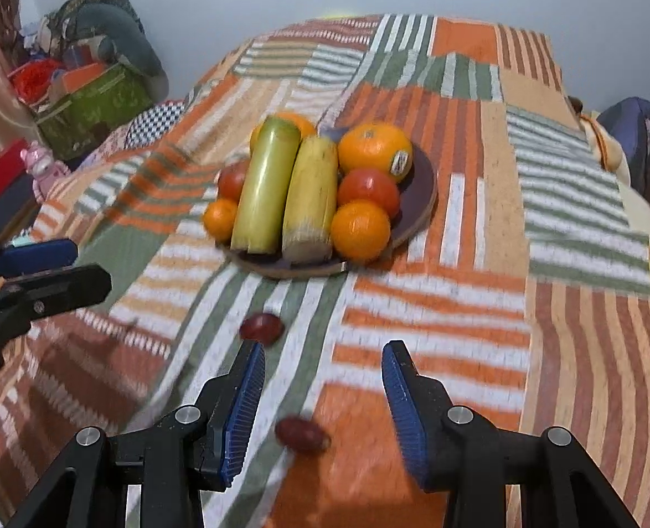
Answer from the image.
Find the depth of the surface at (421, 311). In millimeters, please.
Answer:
It's about 204 millimeters away.
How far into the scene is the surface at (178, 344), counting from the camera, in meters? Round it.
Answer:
Approximately 0.21 meters.
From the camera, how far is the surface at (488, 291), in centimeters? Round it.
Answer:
Roughly 21 centimeters.
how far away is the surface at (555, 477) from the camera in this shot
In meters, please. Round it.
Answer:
Depth: 0.05 meters.
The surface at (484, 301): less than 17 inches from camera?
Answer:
Yes
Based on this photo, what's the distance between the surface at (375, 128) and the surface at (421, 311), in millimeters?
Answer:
Roughly 153 millimeters.
